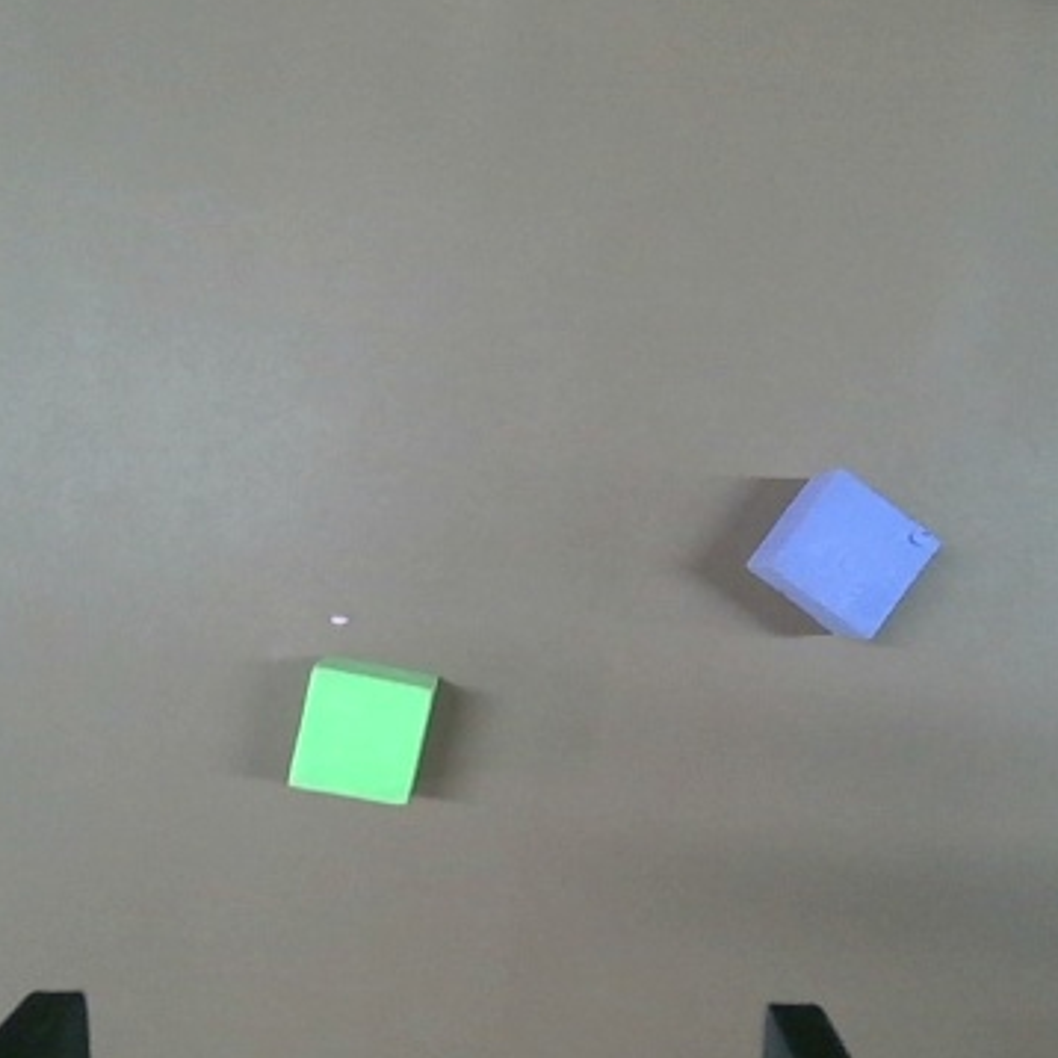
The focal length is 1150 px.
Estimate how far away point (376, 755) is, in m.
0.56
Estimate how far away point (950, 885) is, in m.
0.63
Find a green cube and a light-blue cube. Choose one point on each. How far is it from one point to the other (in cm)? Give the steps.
Green cube: at (367, 710), depth ≈ 55.9 cm
Light-blue cube: at (840, 554), depth ≈ 56.3 cm
Gap across the image ≈ 24.4 cm
Depth gap = 56.3 − 55.9 = 0.4 cm
Total distance = √(gap across the image² + depth gap²) = √(24.4² + 0.4²) = 24.4 cm
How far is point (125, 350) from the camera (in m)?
0.61
